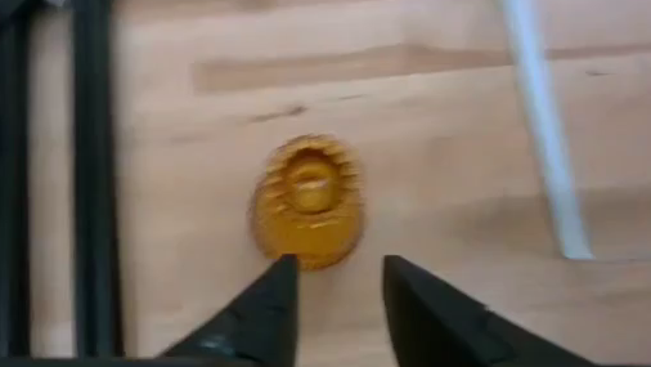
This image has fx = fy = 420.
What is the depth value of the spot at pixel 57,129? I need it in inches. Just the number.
9.9

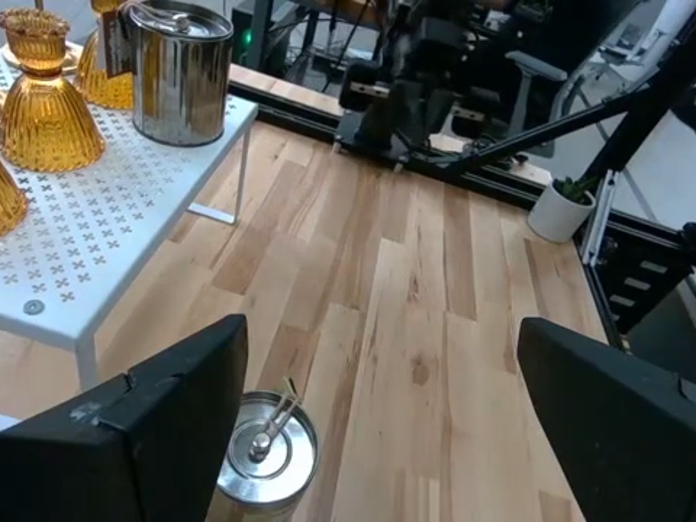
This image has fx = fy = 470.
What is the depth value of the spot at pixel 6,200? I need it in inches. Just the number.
10.9

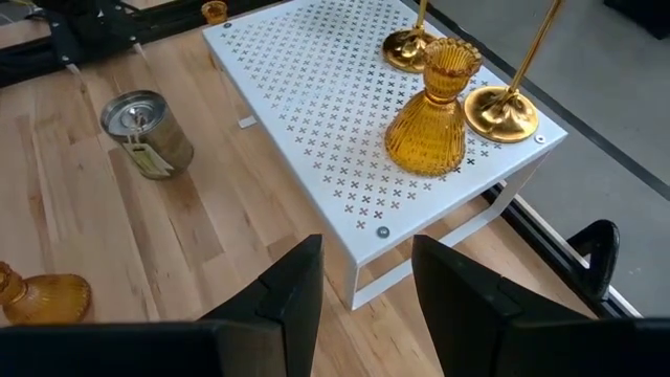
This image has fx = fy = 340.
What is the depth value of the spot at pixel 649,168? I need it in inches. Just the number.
59.3

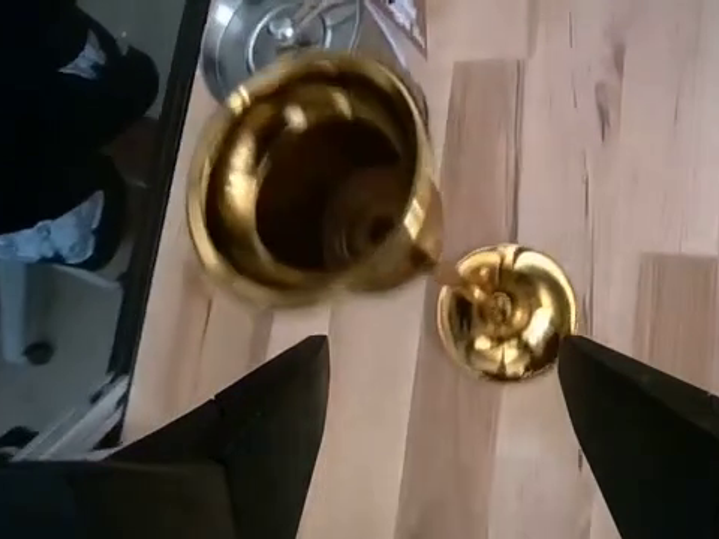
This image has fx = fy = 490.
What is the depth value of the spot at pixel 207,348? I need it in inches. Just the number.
12.1

